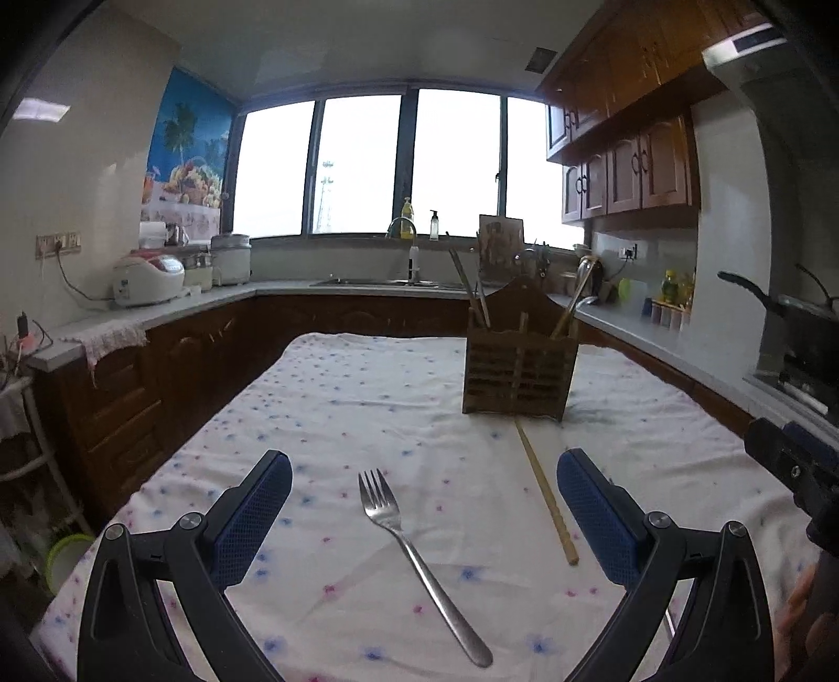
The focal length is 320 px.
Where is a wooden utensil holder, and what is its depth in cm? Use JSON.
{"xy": [517, 372], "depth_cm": 40.7}
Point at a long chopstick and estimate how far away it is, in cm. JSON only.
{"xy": [566, 541], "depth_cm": 21.2}
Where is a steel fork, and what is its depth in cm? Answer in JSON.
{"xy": [377, 496], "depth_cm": 25.8}
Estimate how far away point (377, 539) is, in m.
0.216
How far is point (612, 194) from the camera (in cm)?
121.8
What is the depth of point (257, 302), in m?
1.406
